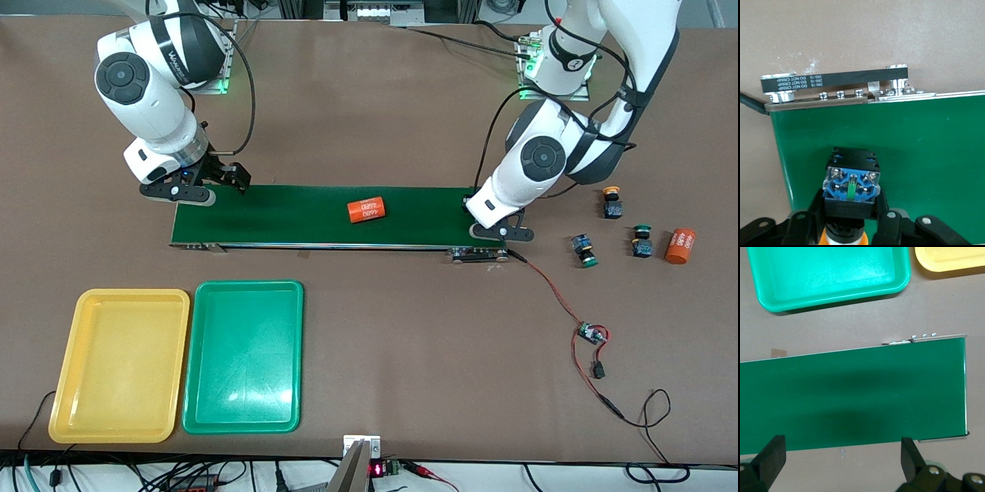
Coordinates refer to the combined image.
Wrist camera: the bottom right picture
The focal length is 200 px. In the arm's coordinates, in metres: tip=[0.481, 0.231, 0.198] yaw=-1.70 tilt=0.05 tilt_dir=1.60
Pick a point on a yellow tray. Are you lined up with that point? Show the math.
Yellow tray: pixel (969, 257)
Where the gripper would land: (854, 399)
Offset right in the image ≈ 0.184 m
Offset up in the image ≈ 0.220 m
Image right, in the arm's axes = (cos(yaw), sin(yaw)) = (cos(-1.70), sin(-1.70)) = (-0.129, -0.992)
Image up, in the arm's axes = (-sin(yaw), cos(yaw)) = (0.992, -0.129)
Move = offset right · image right + offset up · image up = 0.184 · (-0.129, -0.992) + 0.220 · (0.992, -0.129) = (0.195, -0.211) m
Goal = tip + move = (0.481, 0.231) + (0.195, -0.211) = (0.676, 0.020) m
Length of the move = √(0.195² + (-0.211)²) = 0.287 m
Lined up (within 0.02 m)? 0.287 ≥ 0.02, so no
